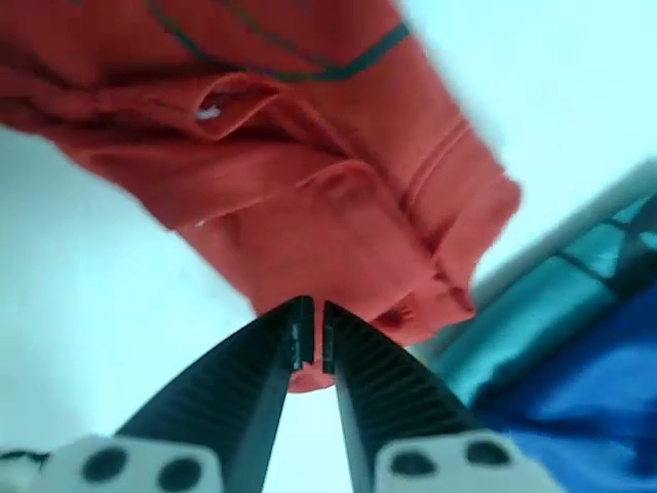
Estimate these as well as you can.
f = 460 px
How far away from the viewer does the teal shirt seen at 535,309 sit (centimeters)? 17.3 cm
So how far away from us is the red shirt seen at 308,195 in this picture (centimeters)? 17.0 cm
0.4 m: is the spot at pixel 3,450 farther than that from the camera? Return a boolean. false
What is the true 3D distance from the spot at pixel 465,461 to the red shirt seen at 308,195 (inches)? 4.5 in
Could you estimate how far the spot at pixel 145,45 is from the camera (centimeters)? 15.8 cm
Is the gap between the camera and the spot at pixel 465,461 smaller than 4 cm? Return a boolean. false
